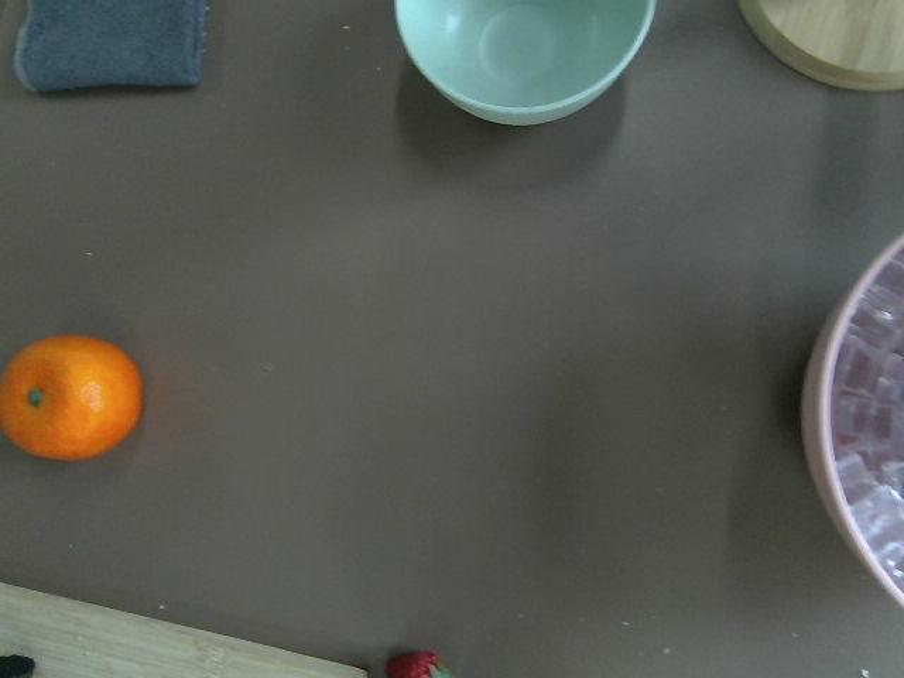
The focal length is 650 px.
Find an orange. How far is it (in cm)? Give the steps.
Pixel: (71, 391)
Endpoints: (70, 336), (70, 459)
Size in pixels = 459 - 336 = 123 px
Actual size: about 6.9 cm
Distance = focal length * actual size / size in pixels = 650 * 6.9 / 123 = 36.5 cm
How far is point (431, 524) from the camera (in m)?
0.370
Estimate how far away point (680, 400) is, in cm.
35.9
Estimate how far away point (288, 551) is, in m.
0.379
